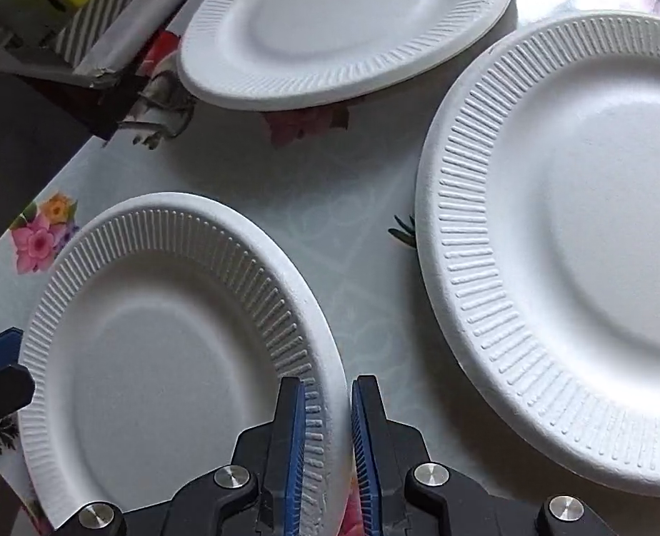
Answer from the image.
[INFO] point <485, 58> distance to camera: 14.6 centimetres
[INFO] less depth (point <200, 497> vs point <224, 298>): point <200, 497>
[INFO] distance camera to point <623, 449>: 9.7 centimetres
